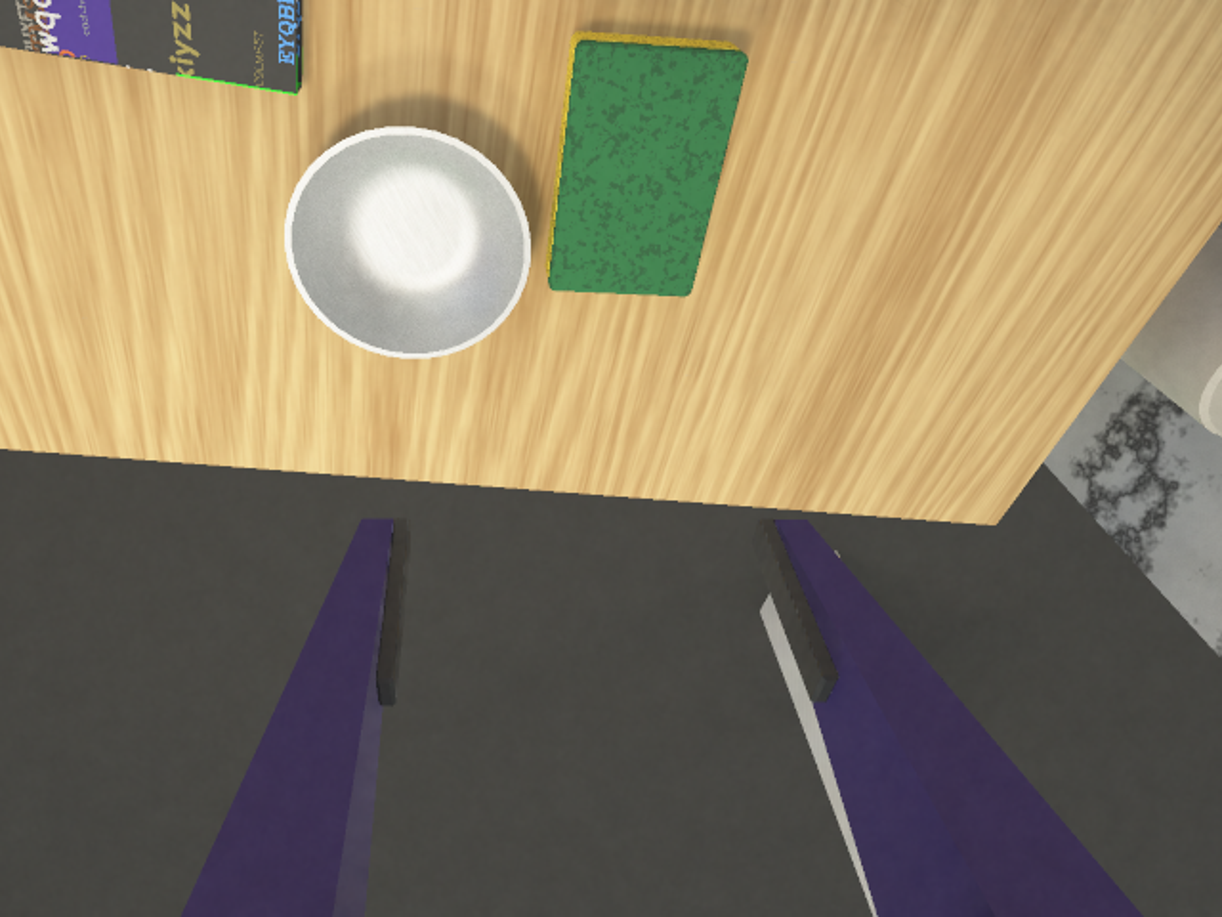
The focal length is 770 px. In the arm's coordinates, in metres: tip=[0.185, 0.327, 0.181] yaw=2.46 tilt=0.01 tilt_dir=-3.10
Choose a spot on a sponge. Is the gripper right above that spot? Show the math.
Sponge: pixel (640, 161)
Going straight down, the gripper lands at: (510, 88)
Offset right in the image: about 0.057 m
Offset up in the image: about -0.023 m
Image right, in the arm's axes = (cos(yaw), sin(yaw)) = (cos(2.46), sin(2.46)) = (-0.777, 0.630)
Image up, in the arm's axes = (-sin(yaw), cos(yaw)) = (-0.630, -0.777)
Move = offset right * image right + offset up * image up = 0.057 * (-0.777, 0.630) + (-0.023) * (-0.630, -0.777) = (-0.030, 0.054) m
Goal = tip + move = (0.185, 0.327) + (-0.030, 0.054) = (0.155, 0.381) m
Distance to move = sqrt((-0.030)^2 + 0.054^2) = 0.062 m
Lined up (within 0.02 m)? 0.062 >= 0.02, so no
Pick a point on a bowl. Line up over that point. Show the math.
Bowl: pixel (407, 243)
Going straight down, the gripper lands at: (510, 88)
Offset right in the image: about -0.049 m
Offset up in the image: about -0.071 m
Image right, in the arm's axes = (cos(yaw), sin(yaw)) = (cos(2.46), sin(2.46)) = (-0.777, 0.630)
Image up, in the arm's axes = (-sin(yaw), cos(yaw)) = (-0.630, -0.777)
Move = offset right * image right + offset up * image up = -0.049 * (-0.777, 0.630) + (-0.071) * (-0.630, -0.777) = (0.083, 0.024) m
Goal = tip + move = (0.185, 0.327) + (0.083, 0.024) = (0.268, 0.351) m
Distance to move = sqrt(0.083^2 + 0.024^2) = 0.086 m
Lined up before moving (within 0.02 m)? 0.086 >= 0.02, so no
